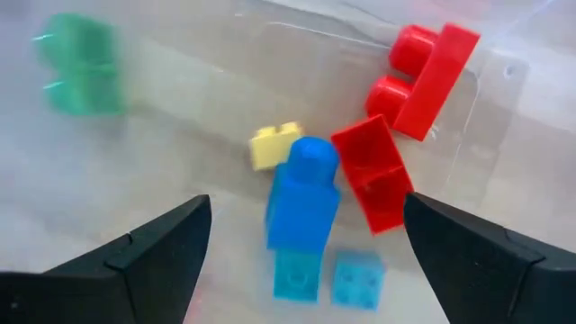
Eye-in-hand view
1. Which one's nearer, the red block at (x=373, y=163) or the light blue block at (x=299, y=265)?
the red block
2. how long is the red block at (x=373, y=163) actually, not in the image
around 6.3 centimetres
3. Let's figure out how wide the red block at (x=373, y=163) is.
around 3.2 centimetres
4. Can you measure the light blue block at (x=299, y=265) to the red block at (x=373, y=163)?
around 8.8 centimetres
